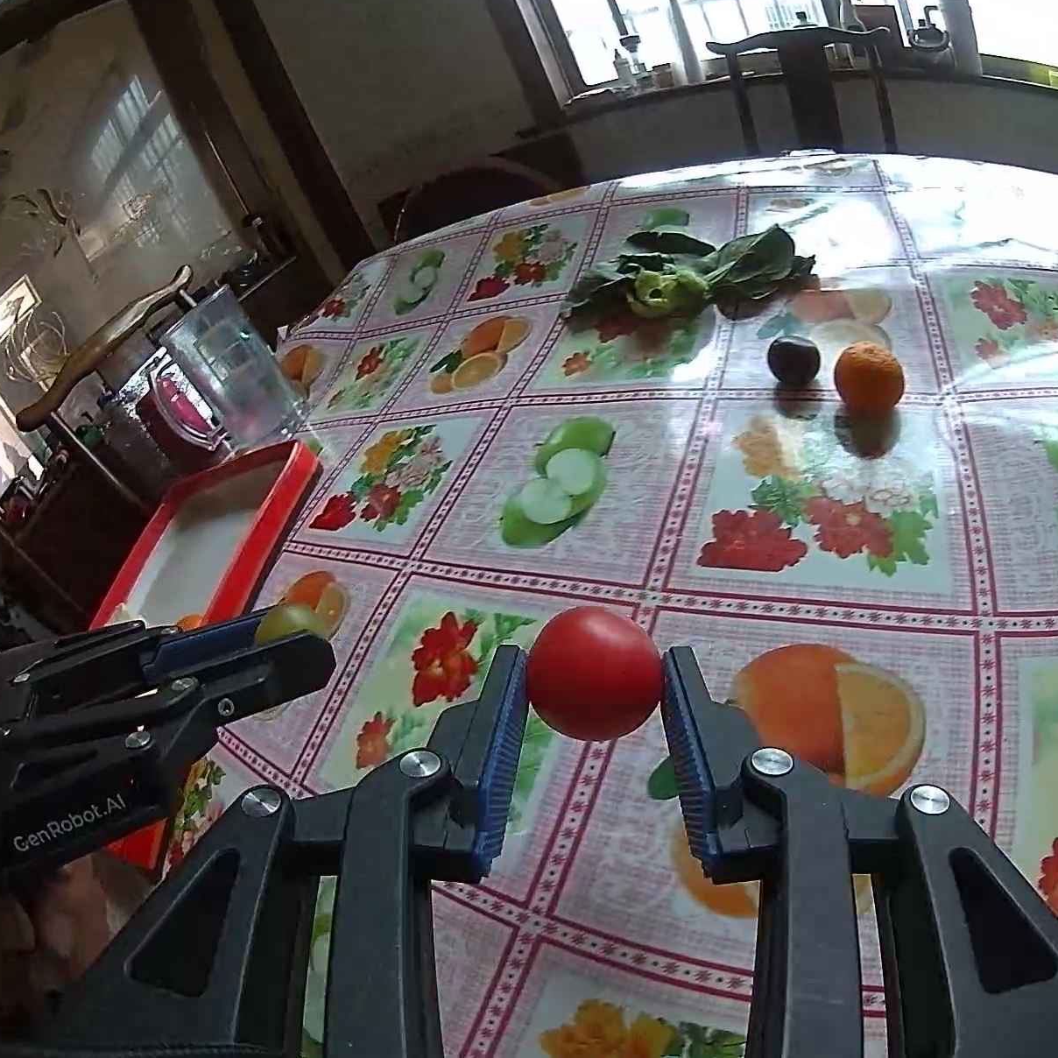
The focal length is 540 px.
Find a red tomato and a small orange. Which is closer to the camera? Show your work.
Red tomato: at (593, 668), depth: about 11.2 cm
Small orange: at (871, 384), depth: about 21.2 cm
Depths: 11.2 < 21.2
Answer: red tomato
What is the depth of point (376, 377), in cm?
43.7
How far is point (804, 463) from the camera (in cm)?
22.0
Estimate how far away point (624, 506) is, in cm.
23.7
